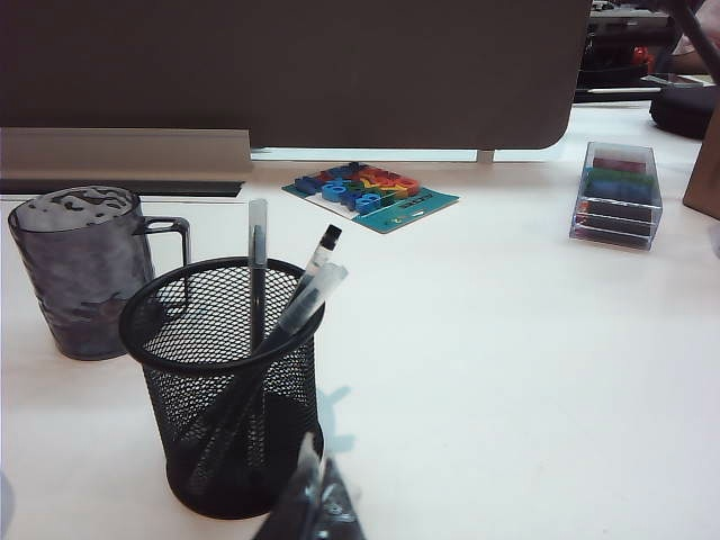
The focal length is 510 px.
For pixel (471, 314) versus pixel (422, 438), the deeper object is pixel (471, 314).
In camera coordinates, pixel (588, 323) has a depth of 389 millimeters.
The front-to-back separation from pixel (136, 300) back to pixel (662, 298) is 181 millimeters.
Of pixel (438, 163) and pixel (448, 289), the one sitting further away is pixel (438, 163).
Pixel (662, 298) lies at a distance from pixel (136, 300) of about 392 millimeters.
